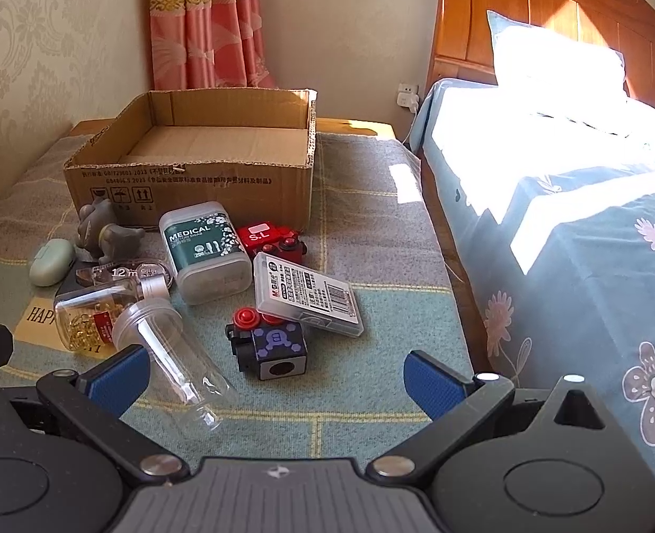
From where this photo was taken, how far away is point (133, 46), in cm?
78.7

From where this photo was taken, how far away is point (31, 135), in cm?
46.8

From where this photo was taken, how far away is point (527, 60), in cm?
116.5

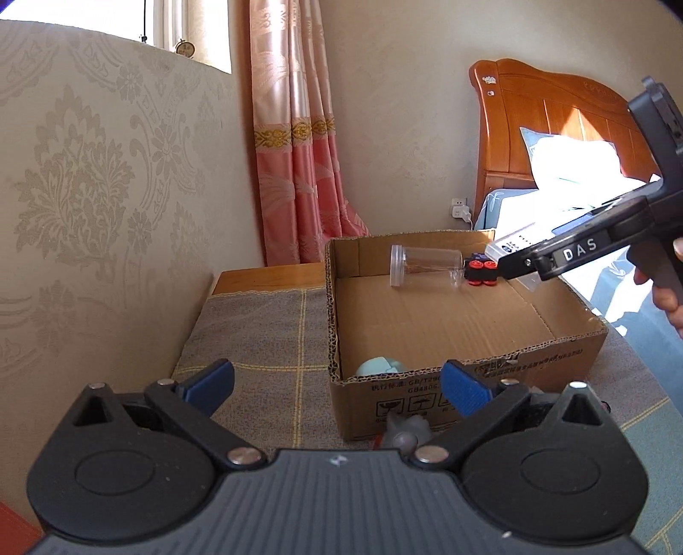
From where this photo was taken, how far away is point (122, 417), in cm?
6.5

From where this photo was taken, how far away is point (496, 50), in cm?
107.1

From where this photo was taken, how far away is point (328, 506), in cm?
4.6

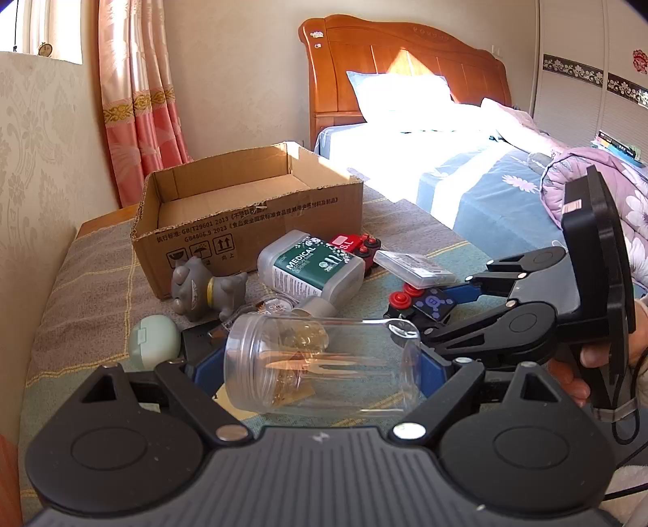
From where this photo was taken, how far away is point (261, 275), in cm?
29.3

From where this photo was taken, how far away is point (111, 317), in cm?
26.6

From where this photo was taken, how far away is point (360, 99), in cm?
132.7

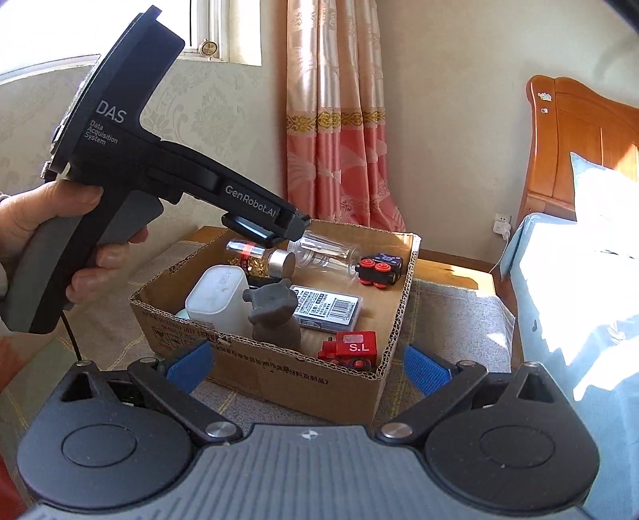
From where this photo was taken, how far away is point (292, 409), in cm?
24.9

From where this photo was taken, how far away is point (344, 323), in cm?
30.0

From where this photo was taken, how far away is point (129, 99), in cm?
10.6

